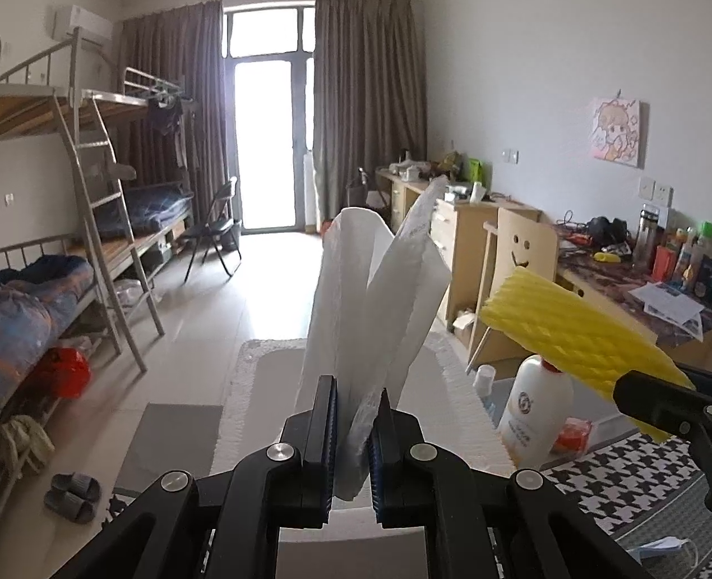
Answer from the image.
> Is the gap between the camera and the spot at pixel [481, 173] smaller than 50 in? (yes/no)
No
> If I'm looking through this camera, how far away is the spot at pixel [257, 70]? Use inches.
Somewhere near 120.4 in.
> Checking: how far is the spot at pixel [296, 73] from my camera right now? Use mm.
Roughly 3138 mm.
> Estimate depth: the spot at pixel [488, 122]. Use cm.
Approximately 220.0 cm.
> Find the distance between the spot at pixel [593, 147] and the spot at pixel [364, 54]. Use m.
Around 2.696 m, point to point.
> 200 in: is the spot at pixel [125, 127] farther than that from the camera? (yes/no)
No
